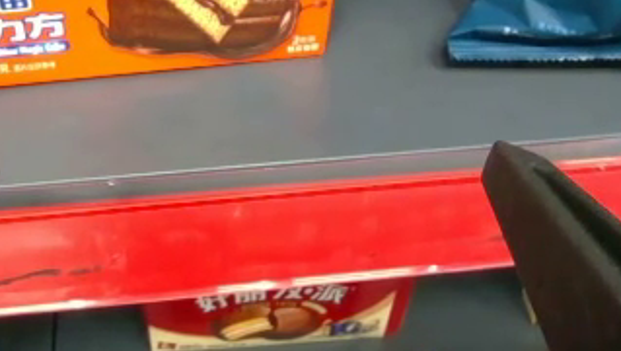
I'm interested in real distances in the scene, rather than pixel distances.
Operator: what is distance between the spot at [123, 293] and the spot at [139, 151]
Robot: 6.1cm.
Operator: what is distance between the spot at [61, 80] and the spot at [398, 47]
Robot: 17.4cm.
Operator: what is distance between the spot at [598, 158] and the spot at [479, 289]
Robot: 44.3cm.
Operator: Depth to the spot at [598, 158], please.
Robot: 30.4cm.
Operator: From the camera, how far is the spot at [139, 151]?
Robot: 26.8cm.
